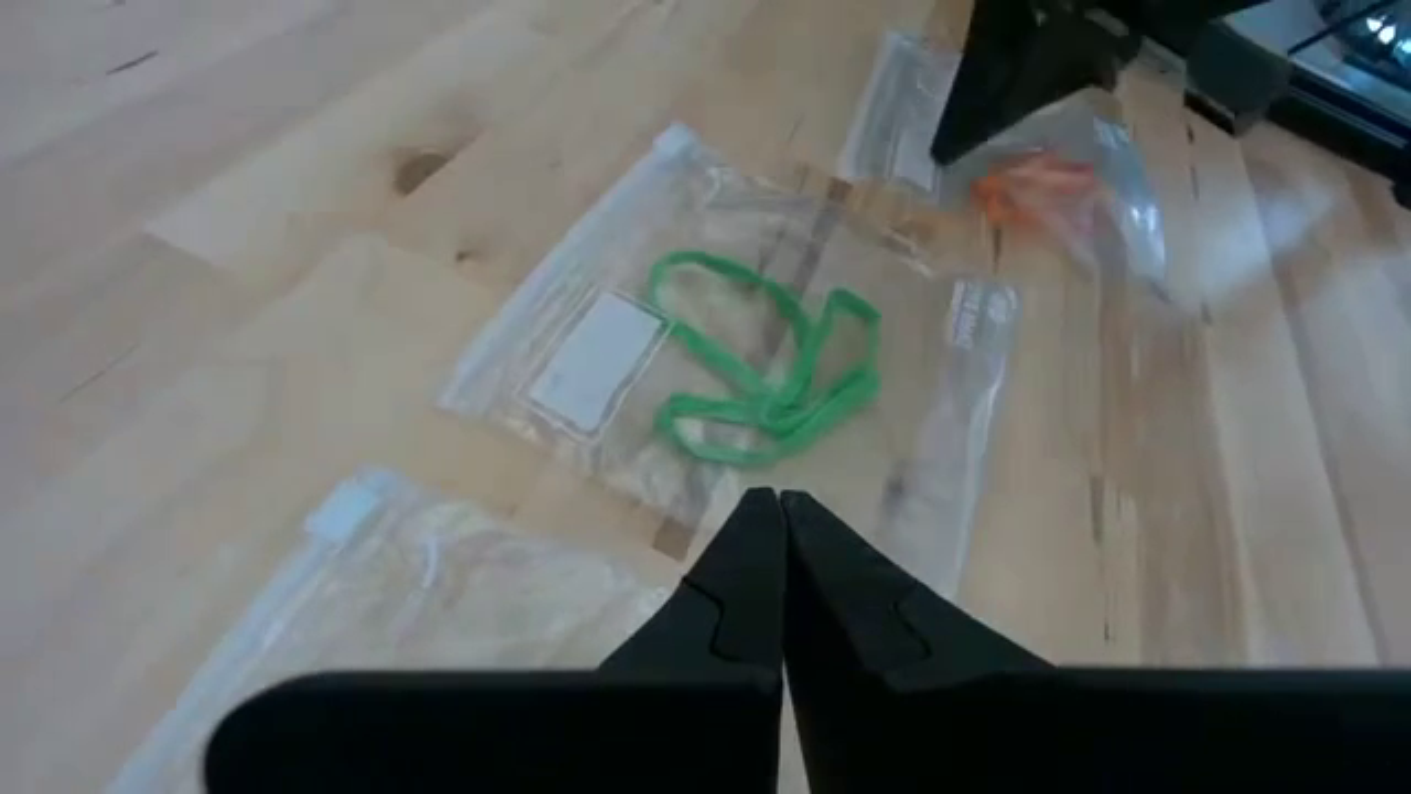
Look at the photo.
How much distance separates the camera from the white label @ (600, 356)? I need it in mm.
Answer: 213 mm
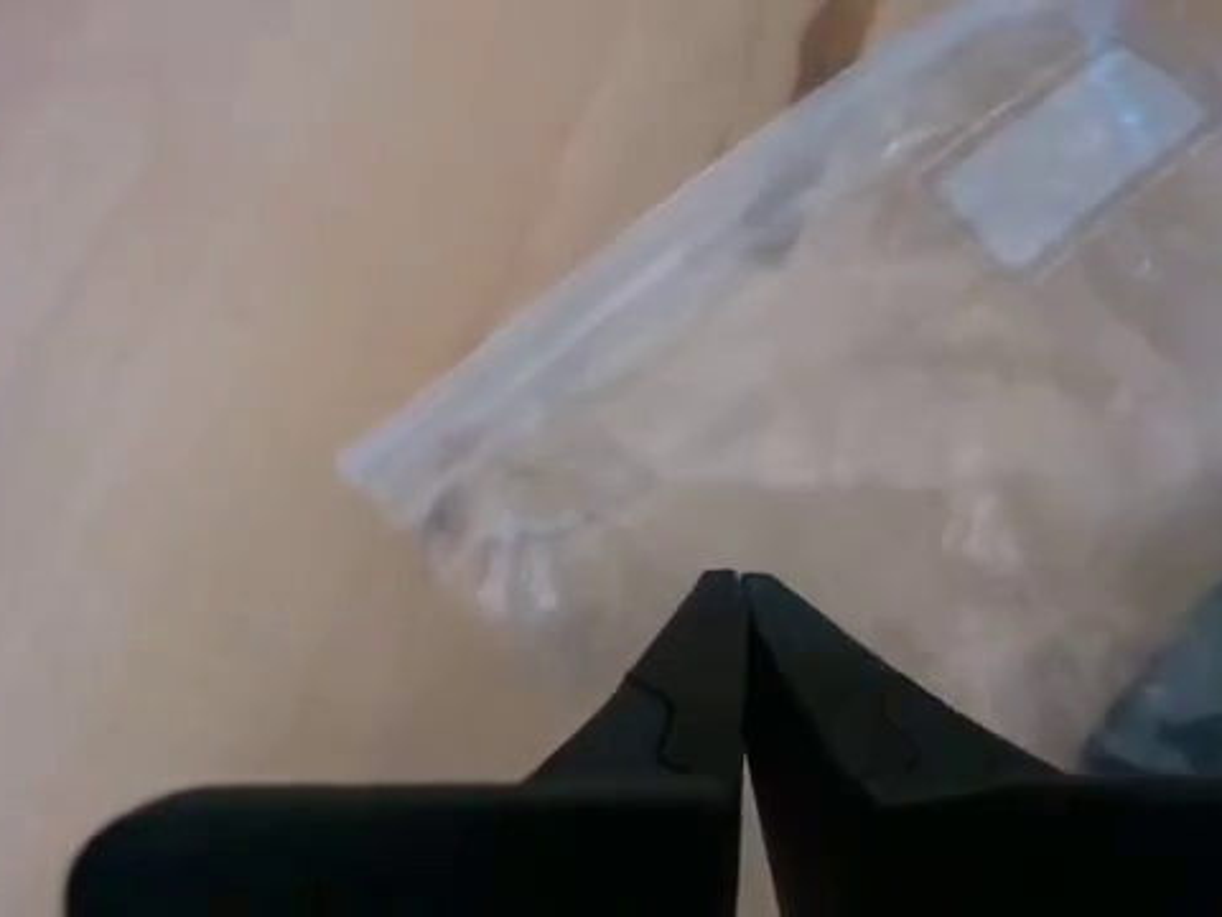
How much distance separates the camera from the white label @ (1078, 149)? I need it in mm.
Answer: 149 mm
